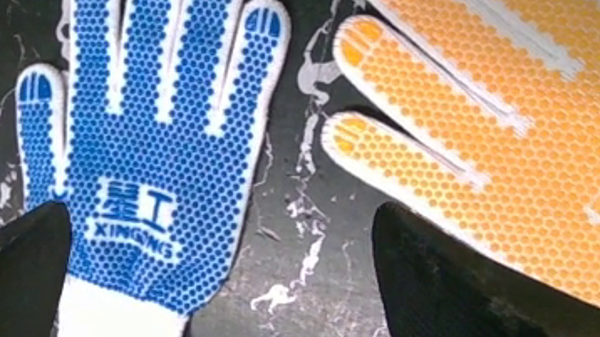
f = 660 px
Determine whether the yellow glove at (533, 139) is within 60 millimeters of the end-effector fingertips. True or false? false
